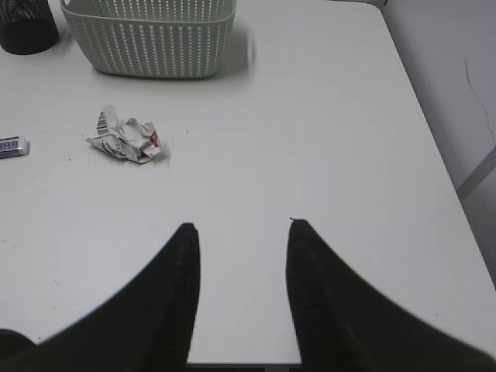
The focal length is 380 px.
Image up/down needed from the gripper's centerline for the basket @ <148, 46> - Up
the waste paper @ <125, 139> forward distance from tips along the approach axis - 292 millimetres
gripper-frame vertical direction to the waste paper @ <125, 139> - Down
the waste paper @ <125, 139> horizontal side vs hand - Left
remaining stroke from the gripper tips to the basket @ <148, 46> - 381 millimetres
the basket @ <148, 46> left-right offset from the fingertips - 109 millimetres to the left
